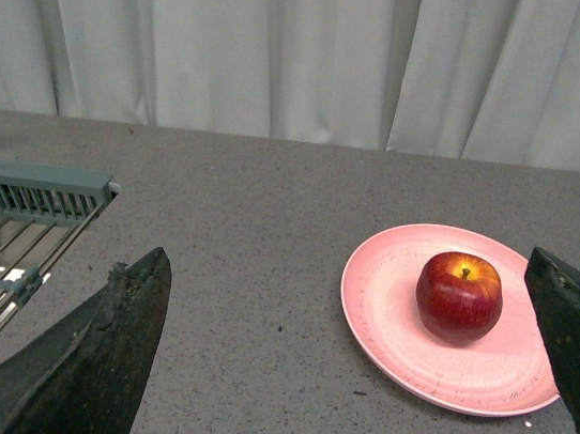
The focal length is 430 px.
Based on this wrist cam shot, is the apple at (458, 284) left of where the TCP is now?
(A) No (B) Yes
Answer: A
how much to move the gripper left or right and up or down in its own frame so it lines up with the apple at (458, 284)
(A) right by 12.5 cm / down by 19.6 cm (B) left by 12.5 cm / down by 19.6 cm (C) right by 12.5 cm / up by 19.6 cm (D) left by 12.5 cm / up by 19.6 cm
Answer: A
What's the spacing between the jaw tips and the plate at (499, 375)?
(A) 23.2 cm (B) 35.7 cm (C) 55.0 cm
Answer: B
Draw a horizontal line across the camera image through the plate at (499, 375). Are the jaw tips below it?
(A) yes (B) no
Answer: B
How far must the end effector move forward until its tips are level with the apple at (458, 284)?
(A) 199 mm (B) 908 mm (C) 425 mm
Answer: A
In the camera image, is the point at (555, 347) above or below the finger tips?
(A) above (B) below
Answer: B
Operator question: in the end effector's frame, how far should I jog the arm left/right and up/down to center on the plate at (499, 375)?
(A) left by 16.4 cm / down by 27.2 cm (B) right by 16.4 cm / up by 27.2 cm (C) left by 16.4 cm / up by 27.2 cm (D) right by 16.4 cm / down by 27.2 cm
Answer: D
